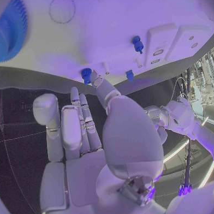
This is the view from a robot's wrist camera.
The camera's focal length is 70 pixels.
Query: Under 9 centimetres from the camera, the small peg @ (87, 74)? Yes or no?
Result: no
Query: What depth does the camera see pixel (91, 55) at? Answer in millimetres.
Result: Approximately 107 millimetres.
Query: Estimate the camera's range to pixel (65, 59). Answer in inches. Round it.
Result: That's 4 inches.
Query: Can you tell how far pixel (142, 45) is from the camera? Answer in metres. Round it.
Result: 0.09 metres.
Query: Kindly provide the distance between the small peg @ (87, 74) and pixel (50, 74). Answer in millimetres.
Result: Best guess: 71 millimetres.
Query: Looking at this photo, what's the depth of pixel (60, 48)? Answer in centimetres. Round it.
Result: Depth: 7 centimetres.
